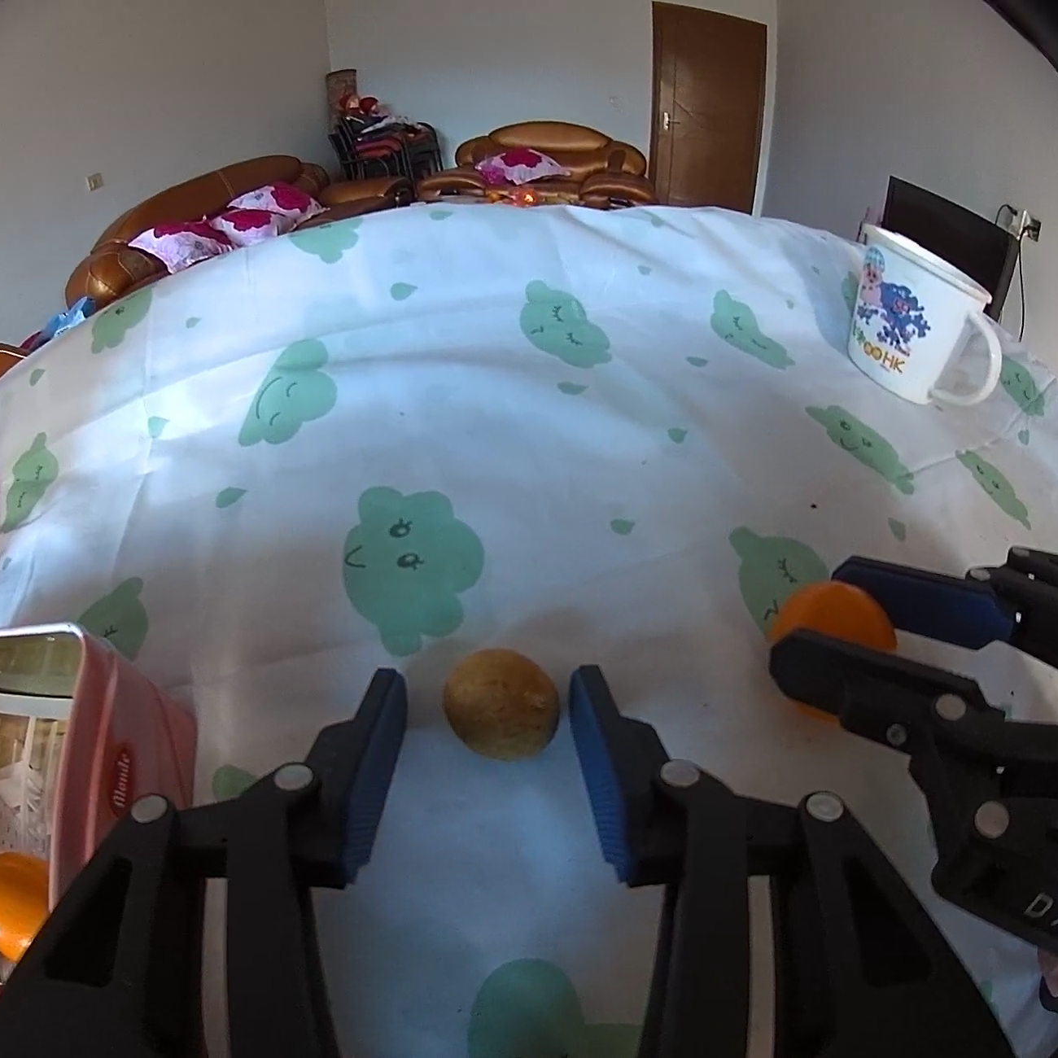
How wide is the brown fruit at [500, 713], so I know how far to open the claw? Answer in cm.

Maybe 2.8 centimetres.

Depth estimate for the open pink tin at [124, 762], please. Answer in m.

0.084 metres or so.

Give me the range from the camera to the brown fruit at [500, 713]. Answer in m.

0.103 metres.

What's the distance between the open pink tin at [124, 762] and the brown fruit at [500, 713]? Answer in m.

Looks like 0.089 metres.

